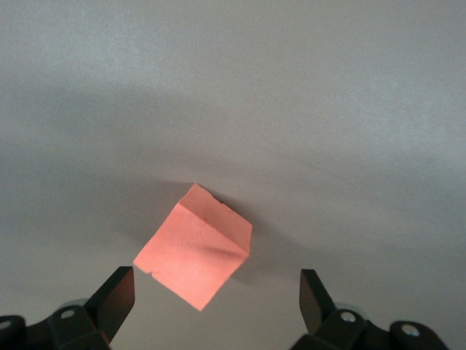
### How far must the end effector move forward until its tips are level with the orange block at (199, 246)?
around 0.035 m

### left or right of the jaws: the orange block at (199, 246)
left

